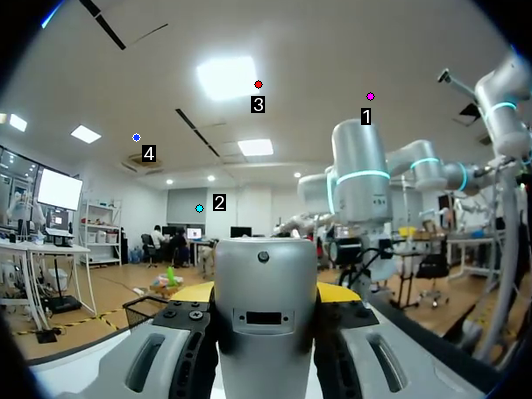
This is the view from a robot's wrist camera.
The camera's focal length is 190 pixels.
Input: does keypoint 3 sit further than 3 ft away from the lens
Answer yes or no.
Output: Yes
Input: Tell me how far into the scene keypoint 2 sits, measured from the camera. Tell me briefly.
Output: The image puts keypoint 2 at a depth of 17.0 ft.
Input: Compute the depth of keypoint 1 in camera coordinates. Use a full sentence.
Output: Relative to the camera, keypoint 1 sits at a depth of 6.2 ft.
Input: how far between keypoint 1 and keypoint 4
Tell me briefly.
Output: The estimated distance from keypoint 4 to keypoint 1 is 12.4 ft.
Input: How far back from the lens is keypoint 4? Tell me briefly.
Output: The z-distance from the camera to keypoint 4 is 8.6 ft.
